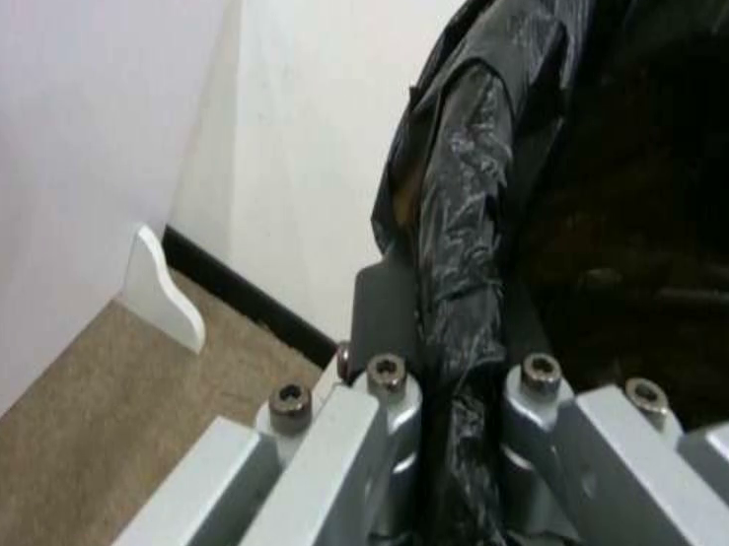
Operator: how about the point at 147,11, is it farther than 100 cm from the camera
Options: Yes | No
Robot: No
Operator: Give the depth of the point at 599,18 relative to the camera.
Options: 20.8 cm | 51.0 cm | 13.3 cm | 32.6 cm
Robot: 13.3 cm
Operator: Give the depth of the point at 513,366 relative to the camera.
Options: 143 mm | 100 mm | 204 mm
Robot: 100 mm
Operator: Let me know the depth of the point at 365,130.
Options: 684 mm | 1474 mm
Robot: 684 mm
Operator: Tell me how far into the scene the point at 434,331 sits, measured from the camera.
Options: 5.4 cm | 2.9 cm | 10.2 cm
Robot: 10.2 cm
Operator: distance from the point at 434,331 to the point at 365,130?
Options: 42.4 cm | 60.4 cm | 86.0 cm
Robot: 60.4 cm
